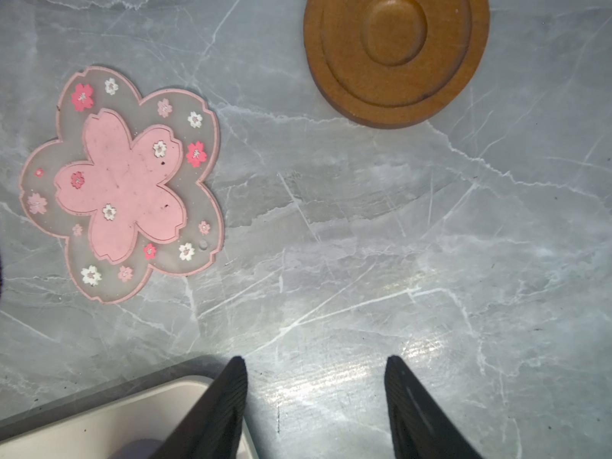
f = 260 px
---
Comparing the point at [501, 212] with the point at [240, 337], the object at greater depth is the point at [240, 337].
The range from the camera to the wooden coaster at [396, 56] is 15.6 cm.
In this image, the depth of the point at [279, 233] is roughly 17.8 cm.
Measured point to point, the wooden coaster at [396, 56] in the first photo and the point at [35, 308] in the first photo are 30.8 cm apart.
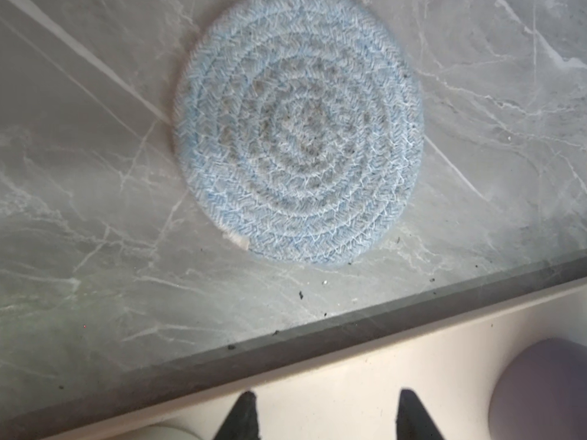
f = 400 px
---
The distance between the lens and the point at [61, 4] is 13.7 cm.
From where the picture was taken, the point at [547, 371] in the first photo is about 16.4 cm away.
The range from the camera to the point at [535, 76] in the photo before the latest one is 15.3 cm.
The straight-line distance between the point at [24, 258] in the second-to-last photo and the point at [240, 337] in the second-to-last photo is 17.3 cm.
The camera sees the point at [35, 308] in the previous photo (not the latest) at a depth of 20.3 cm.
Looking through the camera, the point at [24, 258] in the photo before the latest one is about 20.1 cm away.
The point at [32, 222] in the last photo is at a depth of 15.1 cm.
